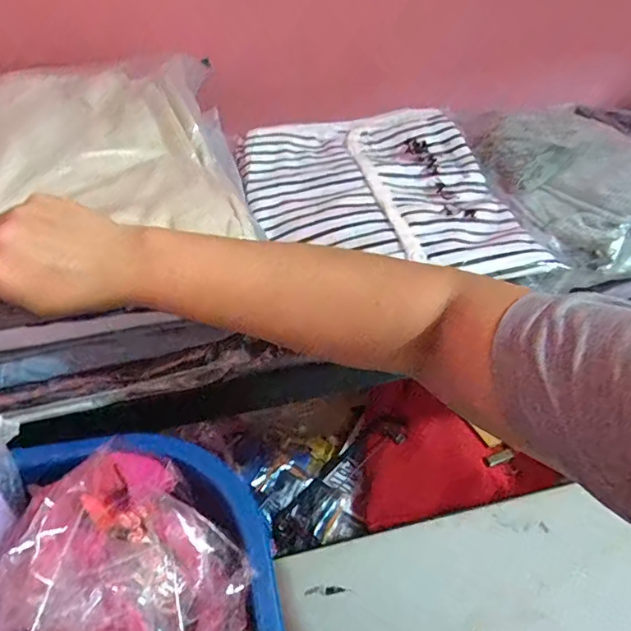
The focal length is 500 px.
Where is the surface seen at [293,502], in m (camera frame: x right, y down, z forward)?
(-0.046, 0.393, 1.057)

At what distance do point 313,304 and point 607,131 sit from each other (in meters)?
0.495

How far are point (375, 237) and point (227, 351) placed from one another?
0.552 feet

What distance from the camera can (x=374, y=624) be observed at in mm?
511

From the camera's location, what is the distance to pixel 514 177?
541 millimetres

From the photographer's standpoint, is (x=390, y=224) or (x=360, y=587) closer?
(x=390, y=224)

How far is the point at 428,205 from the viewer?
1.622 feet

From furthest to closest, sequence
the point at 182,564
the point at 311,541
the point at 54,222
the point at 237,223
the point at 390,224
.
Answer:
the point at 311,541 → the point at 390,224 → the point at 237,223 → the point at 54,222 → the point at 182,564

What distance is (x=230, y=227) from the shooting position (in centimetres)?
38.7

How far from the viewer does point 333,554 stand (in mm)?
553

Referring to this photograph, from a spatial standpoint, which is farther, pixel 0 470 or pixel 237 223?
pixel 237 223

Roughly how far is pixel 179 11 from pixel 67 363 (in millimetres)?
730

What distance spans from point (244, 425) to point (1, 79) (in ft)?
2.708

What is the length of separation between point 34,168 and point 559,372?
0.433m

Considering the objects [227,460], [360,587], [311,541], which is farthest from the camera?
[227,460]

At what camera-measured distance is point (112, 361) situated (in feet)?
1.372

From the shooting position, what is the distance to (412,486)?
3.477 ft

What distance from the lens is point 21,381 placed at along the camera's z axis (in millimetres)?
402

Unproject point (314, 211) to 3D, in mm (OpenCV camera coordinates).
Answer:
(-1, -103, 497)

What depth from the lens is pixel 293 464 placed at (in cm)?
111.3

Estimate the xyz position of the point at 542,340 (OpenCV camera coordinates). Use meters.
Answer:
(0.119, 0.013, 0.264)

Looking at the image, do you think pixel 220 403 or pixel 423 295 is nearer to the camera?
pixel 423 295

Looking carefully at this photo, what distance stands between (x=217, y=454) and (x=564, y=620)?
31.01 inches
